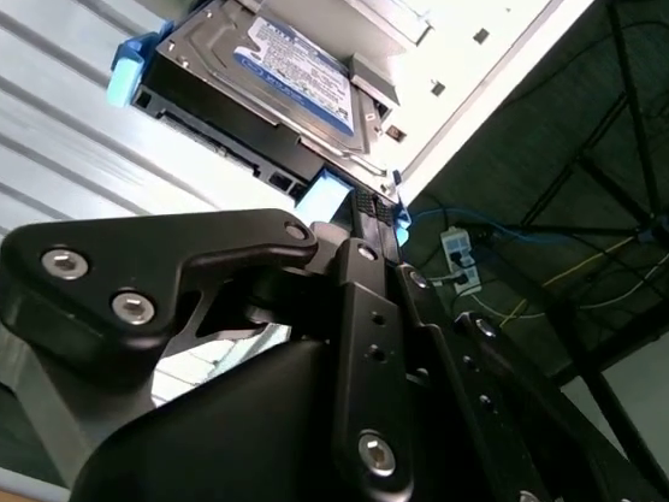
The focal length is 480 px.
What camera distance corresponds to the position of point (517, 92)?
114.4 centimetres

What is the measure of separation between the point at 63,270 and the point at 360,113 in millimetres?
186

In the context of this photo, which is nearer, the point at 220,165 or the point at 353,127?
the point at 353,127

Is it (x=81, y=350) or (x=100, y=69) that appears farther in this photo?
(x=100, y=69)

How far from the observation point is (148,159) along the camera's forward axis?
33.9cm

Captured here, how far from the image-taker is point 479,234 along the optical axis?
4.469 ft

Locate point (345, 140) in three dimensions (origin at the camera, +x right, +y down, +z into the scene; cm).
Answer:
(0.5, -4.5, 19.3)

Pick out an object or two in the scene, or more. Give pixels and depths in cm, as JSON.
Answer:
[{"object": "disk", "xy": [295, 66], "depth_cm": 22.4}]

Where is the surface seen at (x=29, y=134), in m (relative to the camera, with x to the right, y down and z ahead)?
(-0.213, -0.082, 0.327)

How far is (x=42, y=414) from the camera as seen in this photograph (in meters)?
0.070

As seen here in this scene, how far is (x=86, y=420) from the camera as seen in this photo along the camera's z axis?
65mm

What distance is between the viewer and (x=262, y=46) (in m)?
0.216

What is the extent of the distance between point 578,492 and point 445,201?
1266 millimetres

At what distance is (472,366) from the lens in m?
0.095

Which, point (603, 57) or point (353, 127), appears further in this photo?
point (603, 57)

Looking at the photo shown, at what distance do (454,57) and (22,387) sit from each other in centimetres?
29.9

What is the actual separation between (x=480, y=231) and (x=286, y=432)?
135.9 cm

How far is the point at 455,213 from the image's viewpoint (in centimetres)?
133.8
